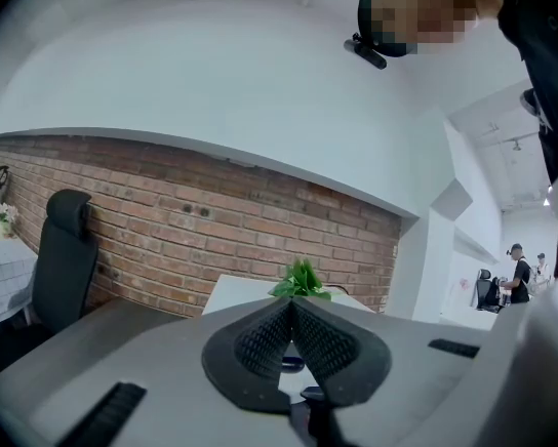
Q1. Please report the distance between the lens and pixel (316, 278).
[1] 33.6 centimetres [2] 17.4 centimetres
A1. 1

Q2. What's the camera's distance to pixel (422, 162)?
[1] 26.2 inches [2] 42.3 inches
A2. 1

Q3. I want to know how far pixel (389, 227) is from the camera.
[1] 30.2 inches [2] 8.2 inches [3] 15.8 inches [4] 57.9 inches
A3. 1

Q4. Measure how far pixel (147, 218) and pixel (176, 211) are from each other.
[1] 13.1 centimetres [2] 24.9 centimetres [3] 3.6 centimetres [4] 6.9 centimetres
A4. 1

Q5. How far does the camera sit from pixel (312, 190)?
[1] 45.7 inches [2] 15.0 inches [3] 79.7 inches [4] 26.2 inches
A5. 4

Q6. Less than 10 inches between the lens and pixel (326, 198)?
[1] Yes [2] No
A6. 2

